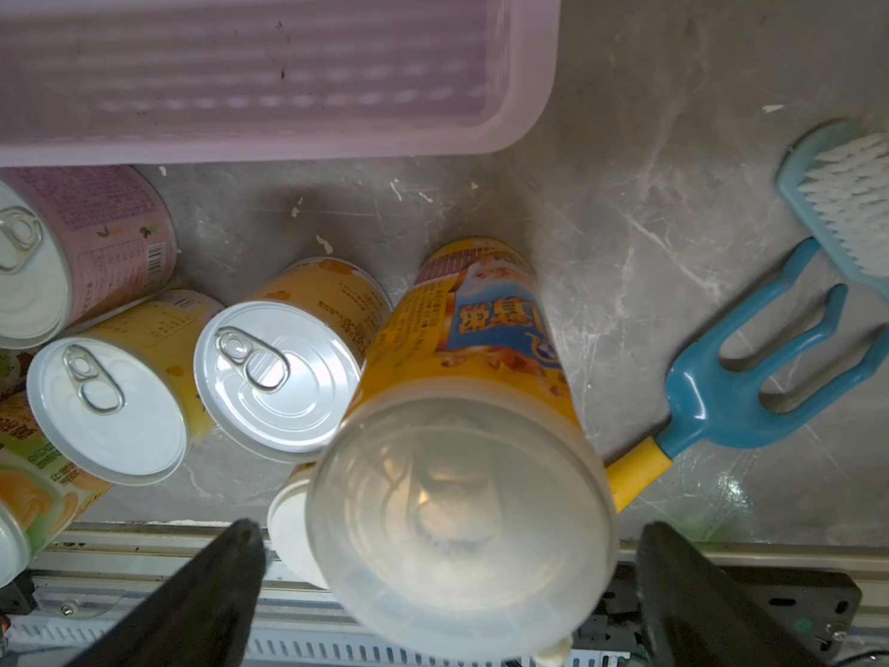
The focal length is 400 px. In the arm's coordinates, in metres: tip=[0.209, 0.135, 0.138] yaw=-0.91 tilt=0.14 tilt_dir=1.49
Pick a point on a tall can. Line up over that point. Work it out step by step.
Tall can: pixel (467, 510)
Spot straight below the gripper: (445, 542)
Gap right in the picture ≈ 0.006 m
Gap up in the picture ≈ 0.019 m
Picture right, in the arm's axes = (cos(yaw), sin(yaw)) = (cos(-0.91), sin(-0.91)) = (0.614, -0.790)
Picture up, in the arm's axes = (-sin(yaw), cos(yaw)) = (0.790, 0.614)
Move = gap right × picture right + gap up × picture up = 0.006 × (0.614, -0.790) + 0.019 × (0.790, 0.614) = (0.019, 0.007) m
New position = tip + move = (0.209, 0.135) + (0.019, 0.007) = (0.228, 0.142) m
Distance to move = √(0.019² + 0.007²) = 0.02025 m
Lined up already (within 0.02 m)? 0.02025 ≥ 0.02, so no
